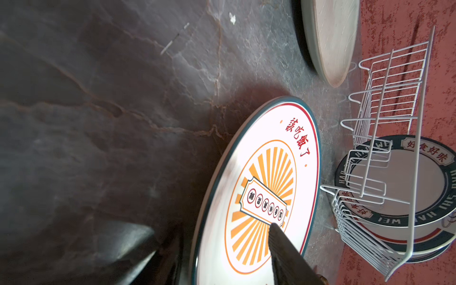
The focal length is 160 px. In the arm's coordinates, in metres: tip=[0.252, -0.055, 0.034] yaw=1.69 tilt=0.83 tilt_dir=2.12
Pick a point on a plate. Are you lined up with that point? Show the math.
Plate: pixel (273, 149)
Going straight down, the gripper lands at: (213, 222)
Gap right in the picture ≈ 0.078 m
Gap up in the picture ≈ 0.033 m
Picture right, in the arm's axes = (cos(yaw), sin(yaw)) = (cos(1.69), sin(1.69)) = (-0.119, 0.993)
Picture up, in the arm's axes = (-sin(yaw), cos(yaw)) = (-0.993, -0.119)
Move = gap right × picture right + gap up × picture up = 0.078 × (-0.119, 0.993) + 0.033 × (-0.993, -0.119) = (-0.042, 0.074) m
Target = tip + move = (0.252, -0.055) + (-0.042, 0.074) = (0.210, 0.019) m
Length of the move = √((-0.042)² + 0.074²) = 0.085 m
Lined up (within 0.02 m)? 0.085 ≥ 0.02, so no
